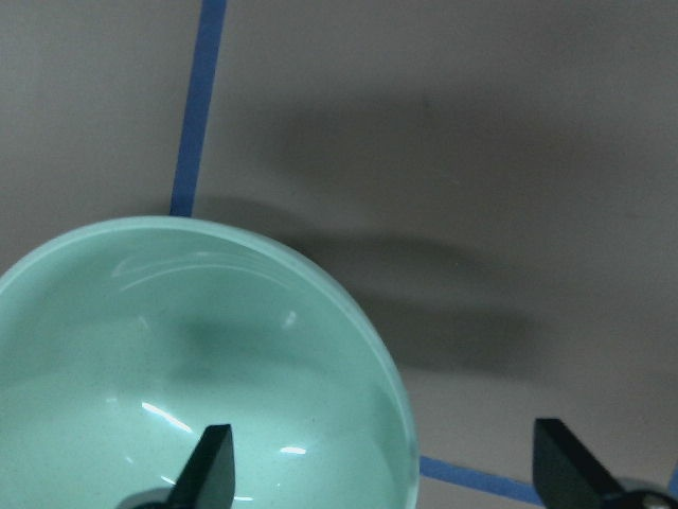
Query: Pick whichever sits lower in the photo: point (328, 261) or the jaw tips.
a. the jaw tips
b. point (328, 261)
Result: a
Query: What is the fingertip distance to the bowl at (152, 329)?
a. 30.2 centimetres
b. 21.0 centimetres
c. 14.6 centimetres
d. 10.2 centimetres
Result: d
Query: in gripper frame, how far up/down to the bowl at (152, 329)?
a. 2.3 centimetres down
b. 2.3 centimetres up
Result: b
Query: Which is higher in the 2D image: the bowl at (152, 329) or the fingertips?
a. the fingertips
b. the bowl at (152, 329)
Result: b
